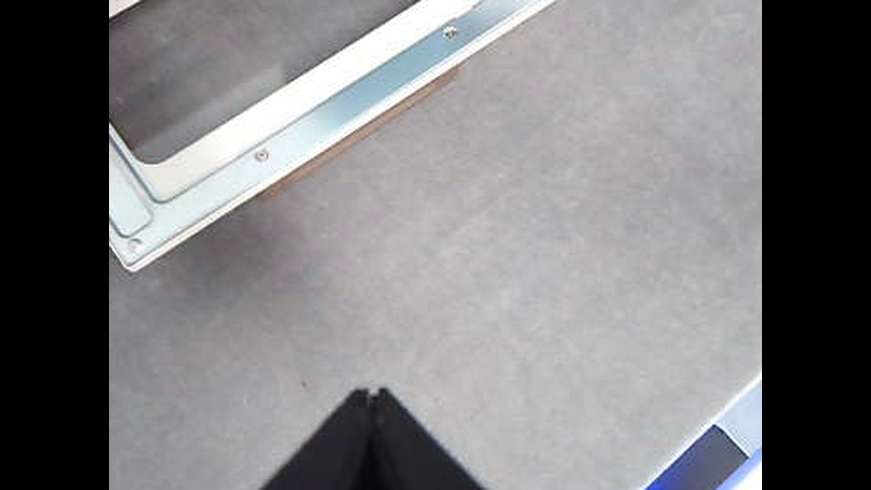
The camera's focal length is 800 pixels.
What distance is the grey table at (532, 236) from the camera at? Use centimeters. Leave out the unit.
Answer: 44.7
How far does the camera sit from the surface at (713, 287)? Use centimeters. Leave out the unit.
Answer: 44.8
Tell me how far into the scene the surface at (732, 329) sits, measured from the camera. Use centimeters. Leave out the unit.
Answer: 44.1
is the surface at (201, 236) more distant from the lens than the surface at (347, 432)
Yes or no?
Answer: Yes.
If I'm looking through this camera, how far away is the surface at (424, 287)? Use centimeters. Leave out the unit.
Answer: 43.1
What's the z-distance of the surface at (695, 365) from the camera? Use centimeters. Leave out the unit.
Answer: 43.2
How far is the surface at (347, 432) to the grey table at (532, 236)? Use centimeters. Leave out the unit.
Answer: 34.3
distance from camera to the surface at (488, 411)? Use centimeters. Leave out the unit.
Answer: 41.3
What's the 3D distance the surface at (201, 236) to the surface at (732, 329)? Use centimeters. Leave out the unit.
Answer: 28.7
